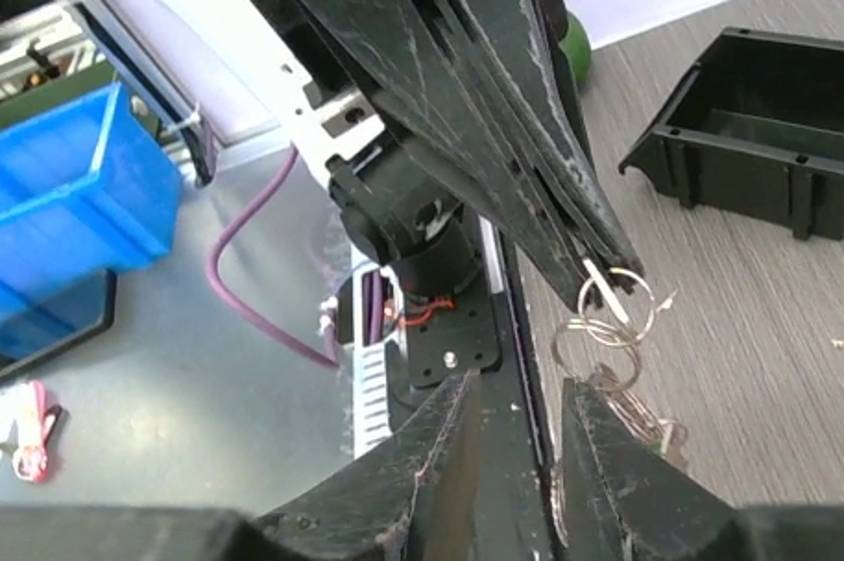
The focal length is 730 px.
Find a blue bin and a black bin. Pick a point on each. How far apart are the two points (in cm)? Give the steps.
Blue bin: at (67, 196), depth ≈ 61.9 cm
Black bin: at (772, 131), depth ≈ 57.4 cm
Offset across the image ≈ 59.5 cm
Depth offset = 61.9 - 57.4 = 4.5 cm
Straight-line distance = sqrt(offset across the image^2 + depth offset^2) = sqrt(59.5^2 + 4.5^2) = 59.7 cm
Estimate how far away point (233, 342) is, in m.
0.612
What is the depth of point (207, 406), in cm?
57.8
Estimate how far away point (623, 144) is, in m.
0.615
